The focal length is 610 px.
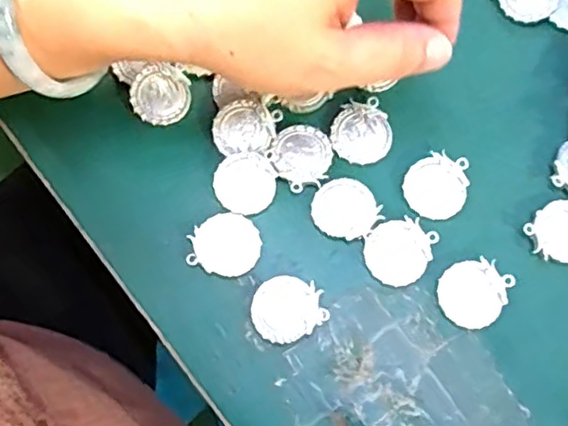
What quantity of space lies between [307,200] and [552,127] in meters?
0.12

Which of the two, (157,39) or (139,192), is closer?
(157,39)

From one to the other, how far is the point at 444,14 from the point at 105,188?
16.2cm

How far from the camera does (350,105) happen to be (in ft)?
0.93

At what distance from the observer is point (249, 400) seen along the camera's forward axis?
0.25 m

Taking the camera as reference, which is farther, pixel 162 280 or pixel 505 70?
pixel 505 70

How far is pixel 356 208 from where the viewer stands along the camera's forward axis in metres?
0.27

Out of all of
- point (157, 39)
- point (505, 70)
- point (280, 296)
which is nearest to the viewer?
point (157, 39)

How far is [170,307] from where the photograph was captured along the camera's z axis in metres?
0.26

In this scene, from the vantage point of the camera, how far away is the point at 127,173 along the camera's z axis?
27.9 centimetres

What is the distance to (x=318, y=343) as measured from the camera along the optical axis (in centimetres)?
25.7

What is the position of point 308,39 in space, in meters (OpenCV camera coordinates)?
(0.008, -0.058, 0.204)

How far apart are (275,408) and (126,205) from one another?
4.31 inches

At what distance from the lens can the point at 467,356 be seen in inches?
10.09

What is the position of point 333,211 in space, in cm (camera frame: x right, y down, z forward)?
(2.2, -0.1, 27.0)

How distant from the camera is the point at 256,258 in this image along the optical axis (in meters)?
0.27

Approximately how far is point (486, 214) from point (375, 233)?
51mm

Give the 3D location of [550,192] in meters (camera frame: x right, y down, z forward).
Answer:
(0.119, -0.009, 0.273)

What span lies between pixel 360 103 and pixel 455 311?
0.10 metres

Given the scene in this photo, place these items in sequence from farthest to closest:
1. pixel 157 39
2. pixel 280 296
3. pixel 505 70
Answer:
1. pixel 505 70
2. pixel 280 296
3. pixel 157 39

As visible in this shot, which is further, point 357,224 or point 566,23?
point 566,23

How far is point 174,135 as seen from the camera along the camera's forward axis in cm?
28.4

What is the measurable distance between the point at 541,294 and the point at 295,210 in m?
0.11
